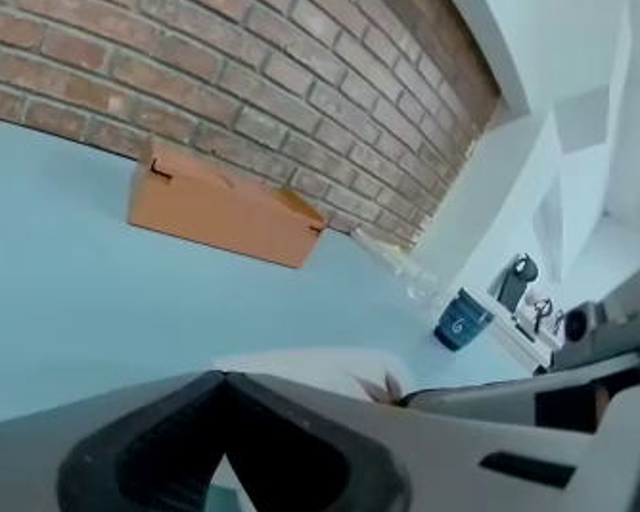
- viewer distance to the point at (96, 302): 6 in.
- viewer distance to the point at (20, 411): 3 in.
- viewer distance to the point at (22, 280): 5 in.
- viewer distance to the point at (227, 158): 20 in.
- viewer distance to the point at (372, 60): 23 in.
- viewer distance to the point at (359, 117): 26 in.
